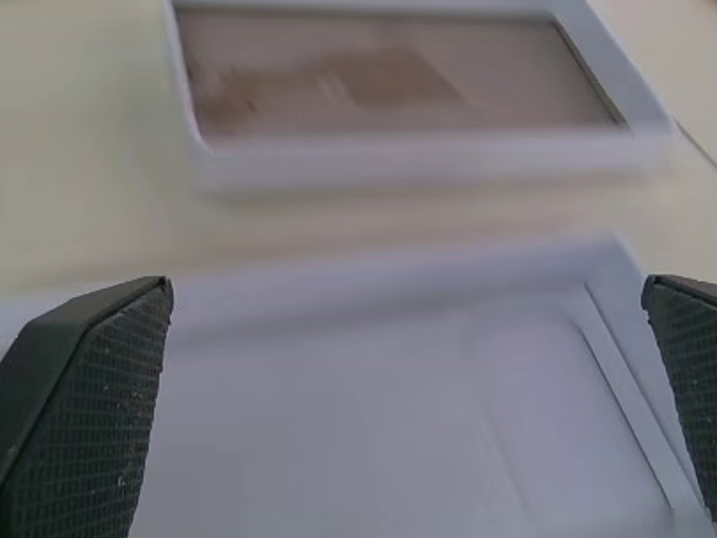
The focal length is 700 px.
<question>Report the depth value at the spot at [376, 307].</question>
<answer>From where the picture was taken, the spot at [376, 307] is about 20.1 cm away.</answer>
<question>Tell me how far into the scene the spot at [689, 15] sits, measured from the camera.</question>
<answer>In camera coordinates, the spot at [689, 15] has a depth of 35.3 cm.</answer>
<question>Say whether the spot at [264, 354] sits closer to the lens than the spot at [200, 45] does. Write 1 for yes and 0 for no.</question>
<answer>1</answer>
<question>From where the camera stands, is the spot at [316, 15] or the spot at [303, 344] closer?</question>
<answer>Of the spot at [316, 15] and the spot at [303, 344], the camera is closer to the spot at [303, 344].</answer>
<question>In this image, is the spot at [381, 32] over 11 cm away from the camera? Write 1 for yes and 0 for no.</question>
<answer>1</answer>
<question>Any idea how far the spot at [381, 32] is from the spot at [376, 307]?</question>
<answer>The estimated distance from the spot at [376, 307] to the spot at [381, 32] is 13.5 cm.</answer>
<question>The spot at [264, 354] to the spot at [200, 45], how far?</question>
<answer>The distance of the spot at [264, 354] from the spot at [200, 45] is about 12.9 cm.</answer>
